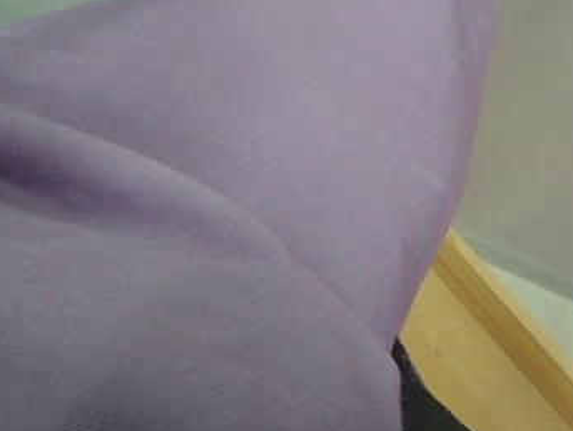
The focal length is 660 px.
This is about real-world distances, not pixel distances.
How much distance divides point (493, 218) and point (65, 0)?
48.5 centimetres

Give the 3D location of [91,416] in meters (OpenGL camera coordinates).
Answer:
(-0.021, -0.022, -0.072)

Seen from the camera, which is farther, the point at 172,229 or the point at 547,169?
the point at 547,169

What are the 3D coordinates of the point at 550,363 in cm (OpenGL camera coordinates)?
(24.4, -13.7, -57.4)

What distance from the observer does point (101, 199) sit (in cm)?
9.8

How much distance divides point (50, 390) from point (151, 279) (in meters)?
0.02

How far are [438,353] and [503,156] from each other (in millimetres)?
203

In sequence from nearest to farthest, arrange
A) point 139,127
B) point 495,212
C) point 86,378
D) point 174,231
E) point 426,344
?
point 86,378, point 174,231, point 139,127, point 426,344, point 495,212

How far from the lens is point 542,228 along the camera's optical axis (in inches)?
26.41

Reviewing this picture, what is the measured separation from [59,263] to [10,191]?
0.02 metres

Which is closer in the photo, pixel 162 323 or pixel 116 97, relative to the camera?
pixel 162 323

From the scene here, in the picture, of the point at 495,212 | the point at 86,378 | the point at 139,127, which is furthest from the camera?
the point at 495,212

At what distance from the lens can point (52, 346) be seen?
0.08m

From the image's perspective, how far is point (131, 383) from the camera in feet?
0.24

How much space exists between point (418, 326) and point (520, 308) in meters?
0.10

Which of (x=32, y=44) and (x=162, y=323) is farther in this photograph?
(x=32, y=44)

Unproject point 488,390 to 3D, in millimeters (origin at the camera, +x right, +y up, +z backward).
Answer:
(189, -164, -589)

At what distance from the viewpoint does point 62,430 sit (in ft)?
0.24

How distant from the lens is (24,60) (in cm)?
12.6

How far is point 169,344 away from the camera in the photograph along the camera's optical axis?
0.08 m

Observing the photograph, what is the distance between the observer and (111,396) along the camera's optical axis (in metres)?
0.07

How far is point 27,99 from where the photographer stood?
0.393 ft
